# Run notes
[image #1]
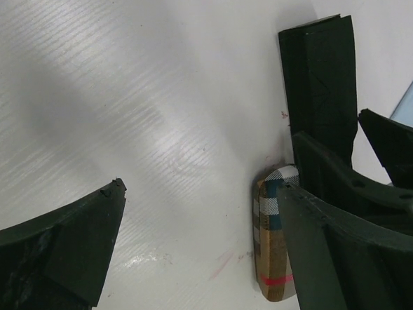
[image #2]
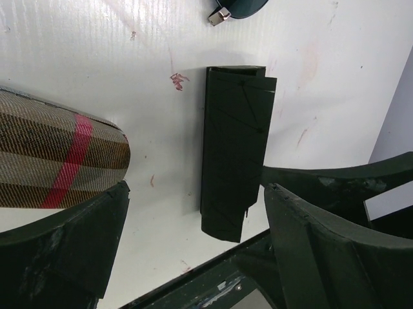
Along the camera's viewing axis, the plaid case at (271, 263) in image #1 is 27.2 cm out.
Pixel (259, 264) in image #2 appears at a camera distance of 14.3 cm.
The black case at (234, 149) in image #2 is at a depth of 22.4 cm.
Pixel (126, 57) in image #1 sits 18.7 cm from the camera.
